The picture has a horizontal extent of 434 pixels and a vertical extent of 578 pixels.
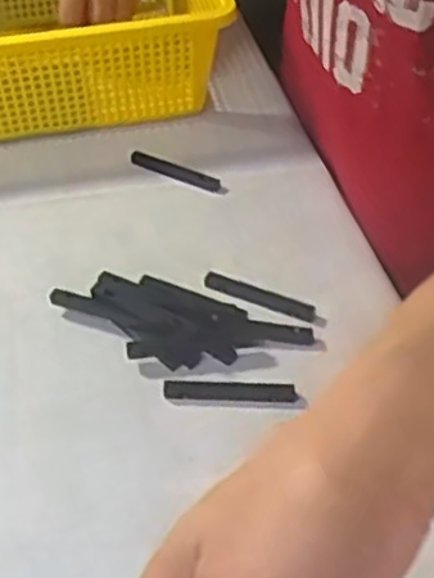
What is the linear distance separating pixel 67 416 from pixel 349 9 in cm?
29.2

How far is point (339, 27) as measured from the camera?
50.7 cm

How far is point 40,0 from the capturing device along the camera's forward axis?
0.859 meters

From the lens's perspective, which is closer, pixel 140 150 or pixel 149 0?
pixel 140 150

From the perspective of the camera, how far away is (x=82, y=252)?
1.886 feet

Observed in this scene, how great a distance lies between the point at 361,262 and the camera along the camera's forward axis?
56.7 cm

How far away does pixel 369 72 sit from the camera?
1.662ft

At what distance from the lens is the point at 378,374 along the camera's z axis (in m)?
0.247

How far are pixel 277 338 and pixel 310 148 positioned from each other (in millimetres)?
204

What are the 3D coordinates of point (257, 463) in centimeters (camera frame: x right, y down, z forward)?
(1.1, 4.9, 24.1)

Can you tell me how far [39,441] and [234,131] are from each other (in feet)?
1.028

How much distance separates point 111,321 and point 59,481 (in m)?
0.105

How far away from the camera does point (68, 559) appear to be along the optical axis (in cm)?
42.9

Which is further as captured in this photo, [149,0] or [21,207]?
[149,0]

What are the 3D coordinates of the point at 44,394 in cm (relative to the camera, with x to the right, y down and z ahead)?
(-10.2, 6.2, 49.6)

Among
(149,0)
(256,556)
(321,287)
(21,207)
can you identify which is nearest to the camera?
(256,556)

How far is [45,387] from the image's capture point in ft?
1.641

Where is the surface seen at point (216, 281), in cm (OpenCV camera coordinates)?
(0.0, -0.5, 55.6)

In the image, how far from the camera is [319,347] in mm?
520

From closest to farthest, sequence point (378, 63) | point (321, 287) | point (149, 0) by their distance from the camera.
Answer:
point (378, 63), point (321, 287), point (149, 0)

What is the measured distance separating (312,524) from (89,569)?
9.21 inches

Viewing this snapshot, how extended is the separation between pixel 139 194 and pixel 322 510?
0.427 metres

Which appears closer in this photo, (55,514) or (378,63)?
(55,514)
